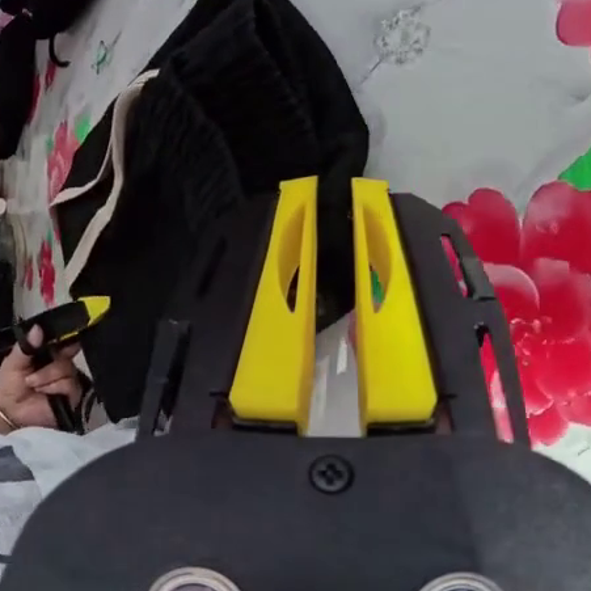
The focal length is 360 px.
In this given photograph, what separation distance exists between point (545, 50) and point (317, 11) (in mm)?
175

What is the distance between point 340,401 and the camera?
0.936ft

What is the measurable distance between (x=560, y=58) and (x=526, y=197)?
8.2 cm

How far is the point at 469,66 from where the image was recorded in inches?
6.68

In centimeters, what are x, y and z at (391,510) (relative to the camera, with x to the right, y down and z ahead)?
(1.3, 3.2, 4.9)

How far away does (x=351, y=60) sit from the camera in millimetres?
215

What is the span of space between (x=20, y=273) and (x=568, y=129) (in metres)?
1.244

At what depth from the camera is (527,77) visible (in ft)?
0.498

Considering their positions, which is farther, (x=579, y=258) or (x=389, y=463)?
(x=579, y=258)

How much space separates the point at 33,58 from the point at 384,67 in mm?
1137

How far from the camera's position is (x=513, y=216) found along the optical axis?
7.09 inches

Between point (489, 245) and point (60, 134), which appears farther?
point (60, 134)

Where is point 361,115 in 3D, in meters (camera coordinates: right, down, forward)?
(0.043, -0.115, 0.215)

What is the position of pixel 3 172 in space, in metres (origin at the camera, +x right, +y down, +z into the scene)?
(-1.140, -0.385, 1.103)

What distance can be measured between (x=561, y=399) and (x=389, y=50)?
0.247 meters

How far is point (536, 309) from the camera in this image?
7.24 inches

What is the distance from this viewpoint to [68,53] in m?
0.572

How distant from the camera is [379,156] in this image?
22.3cm

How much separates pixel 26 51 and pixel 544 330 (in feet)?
4.261

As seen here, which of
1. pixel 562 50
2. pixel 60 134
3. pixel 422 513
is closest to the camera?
pixel 422 513

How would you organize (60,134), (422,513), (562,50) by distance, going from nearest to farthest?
(422,513)
(562,50)
(60,134)

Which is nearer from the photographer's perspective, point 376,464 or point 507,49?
point 376,464

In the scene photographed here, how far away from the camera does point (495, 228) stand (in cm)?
18.8
